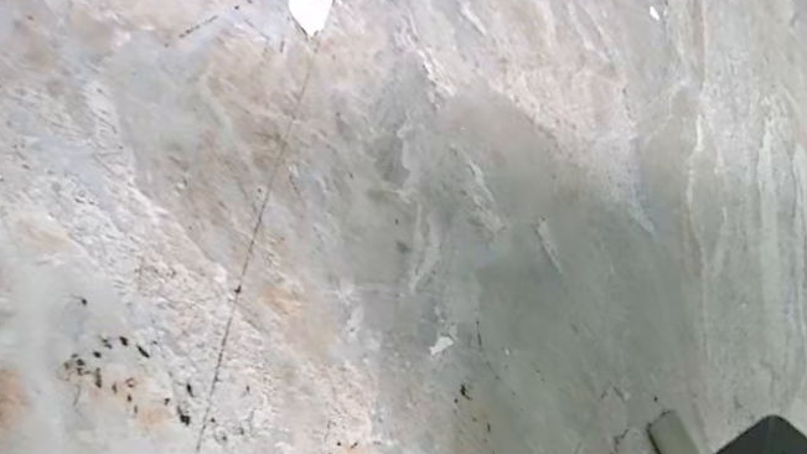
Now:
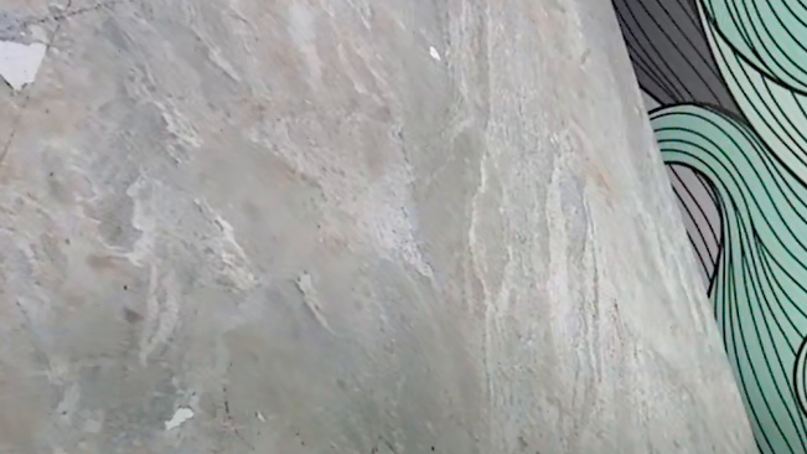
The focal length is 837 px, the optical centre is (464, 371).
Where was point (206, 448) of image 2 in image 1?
[463, 375]
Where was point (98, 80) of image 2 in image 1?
[373, 29]
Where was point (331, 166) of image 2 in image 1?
[564, 119]
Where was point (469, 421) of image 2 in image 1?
[687, 376]
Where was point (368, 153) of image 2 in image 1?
[596, 108]
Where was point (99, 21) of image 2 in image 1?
out of view
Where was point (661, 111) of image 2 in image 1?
out of view
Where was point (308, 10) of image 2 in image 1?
out of view
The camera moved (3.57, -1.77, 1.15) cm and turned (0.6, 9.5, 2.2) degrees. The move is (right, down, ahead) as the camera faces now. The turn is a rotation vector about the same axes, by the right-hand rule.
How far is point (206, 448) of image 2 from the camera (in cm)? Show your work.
Same point in image 1: (463, 375)
Lens distortion: small
Corrected for the turn = (463, 375) rotated by (-0.6, -9.5, -2.2) degrees = (323, 387)
Disparity in x = 323 - 206 = 117 px
Pixels from centre = 323 - 464 = -141 px
Depth = (focal length * move right - pixels from centre * move ahead) / disparity = (837 * 3.57 - (-141) * 1.15) / 117 = (2988.09 - (-162.15)) / 117 = 3150.24 / 117 = 26.9 cm
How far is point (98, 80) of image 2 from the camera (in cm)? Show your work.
Same point in image 1: (373, 29)
Lens distortion: small, but non-square pixels can throw off triangulation
Estimated depth ≈ 27.7 cm
